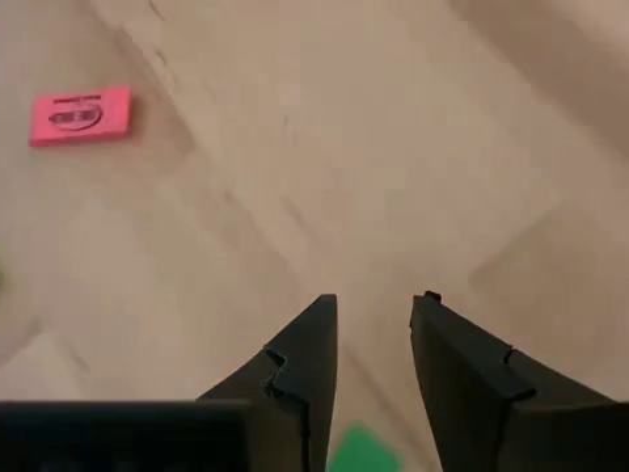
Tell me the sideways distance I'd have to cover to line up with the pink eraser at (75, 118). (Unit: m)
0.119 left
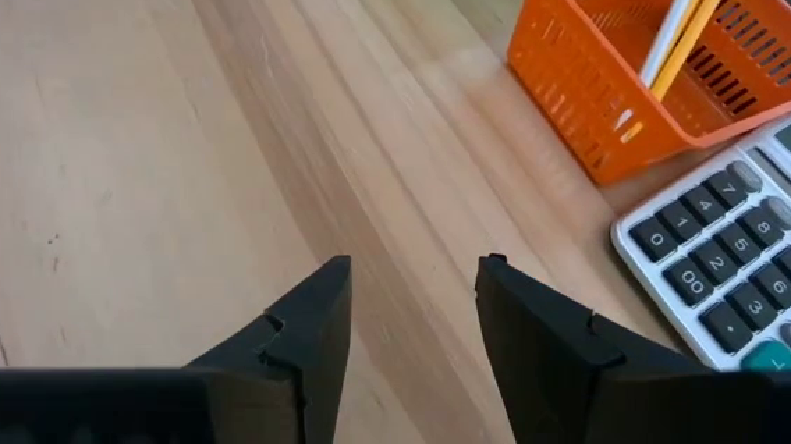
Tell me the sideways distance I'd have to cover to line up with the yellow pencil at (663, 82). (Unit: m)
0.135 right
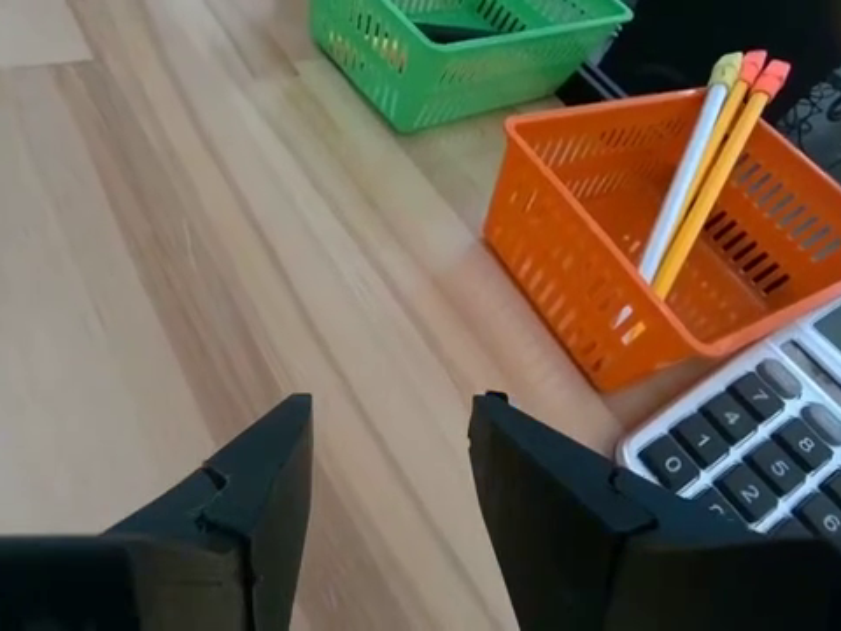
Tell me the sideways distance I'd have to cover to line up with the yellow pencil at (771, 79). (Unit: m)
0.191 right
